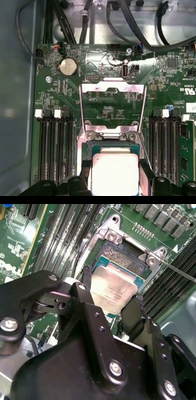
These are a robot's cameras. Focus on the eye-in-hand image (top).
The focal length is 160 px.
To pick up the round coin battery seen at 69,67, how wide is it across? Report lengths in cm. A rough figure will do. I'd estimate 2 centimeters.
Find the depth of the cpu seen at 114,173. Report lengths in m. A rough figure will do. Depth: 0.15 meters.
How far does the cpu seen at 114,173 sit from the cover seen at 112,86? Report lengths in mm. It's about 79 millimeters.
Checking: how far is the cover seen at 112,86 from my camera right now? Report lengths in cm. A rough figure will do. Approximately 15 centimeters.
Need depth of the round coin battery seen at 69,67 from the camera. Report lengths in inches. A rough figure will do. Estimated at 7 inches.
